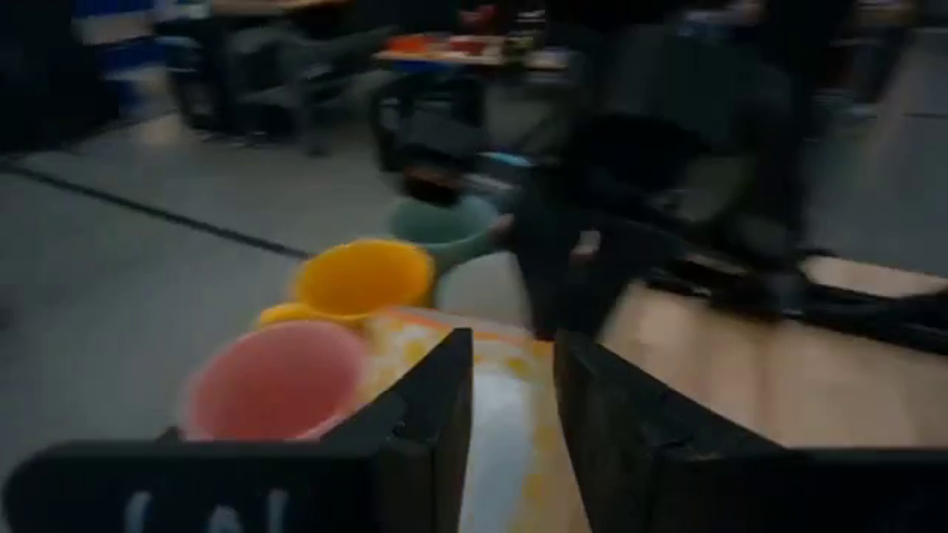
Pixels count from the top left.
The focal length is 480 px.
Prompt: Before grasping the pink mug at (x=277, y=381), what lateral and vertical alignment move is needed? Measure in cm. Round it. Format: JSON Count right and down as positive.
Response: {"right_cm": -12, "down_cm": 9}

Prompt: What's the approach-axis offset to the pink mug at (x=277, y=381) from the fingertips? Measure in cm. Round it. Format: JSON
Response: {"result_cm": 13}

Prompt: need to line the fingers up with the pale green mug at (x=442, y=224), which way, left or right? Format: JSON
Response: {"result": "left"}

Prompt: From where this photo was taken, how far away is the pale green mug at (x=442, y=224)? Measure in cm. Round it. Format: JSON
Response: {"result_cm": 40}

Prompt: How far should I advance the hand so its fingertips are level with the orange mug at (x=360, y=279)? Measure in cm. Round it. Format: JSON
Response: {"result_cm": 22}

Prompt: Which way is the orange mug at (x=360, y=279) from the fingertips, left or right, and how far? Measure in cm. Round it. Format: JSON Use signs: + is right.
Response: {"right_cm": -9}

